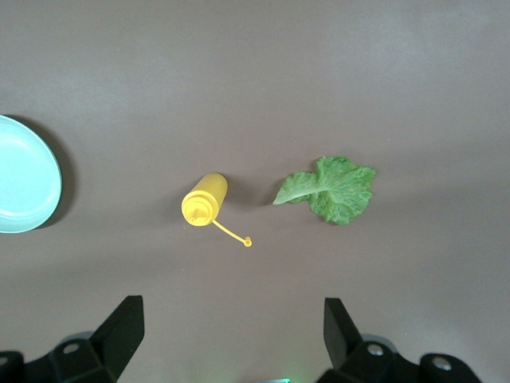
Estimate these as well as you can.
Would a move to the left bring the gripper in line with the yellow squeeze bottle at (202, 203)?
Yes.

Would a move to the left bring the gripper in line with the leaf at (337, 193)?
No.

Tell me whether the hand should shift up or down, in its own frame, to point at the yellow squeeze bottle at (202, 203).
up

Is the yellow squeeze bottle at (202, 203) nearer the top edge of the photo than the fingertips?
Yes.

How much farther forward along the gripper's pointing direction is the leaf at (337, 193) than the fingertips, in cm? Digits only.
35.0

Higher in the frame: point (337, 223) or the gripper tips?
Point (337, 223).

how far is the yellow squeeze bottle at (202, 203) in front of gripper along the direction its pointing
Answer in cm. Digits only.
22.1

